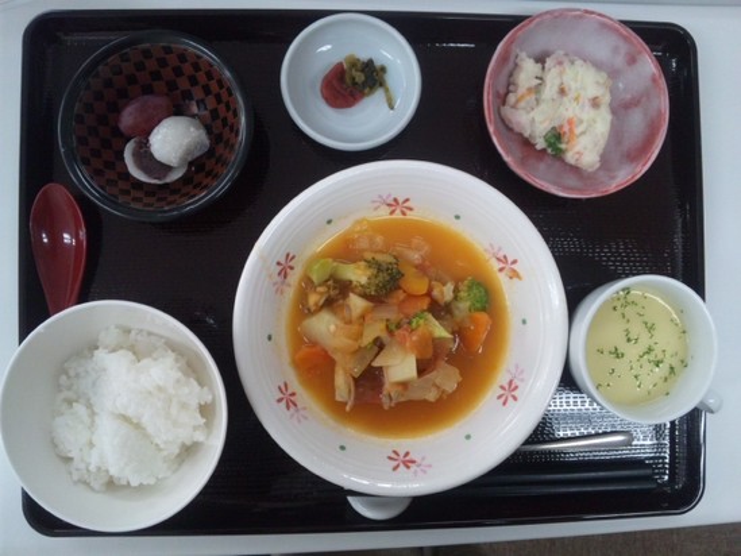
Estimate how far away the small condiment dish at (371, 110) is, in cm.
40.2
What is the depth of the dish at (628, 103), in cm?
40.0
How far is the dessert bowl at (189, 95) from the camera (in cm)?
38.0
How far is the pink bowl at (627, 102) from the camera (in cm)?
40.0
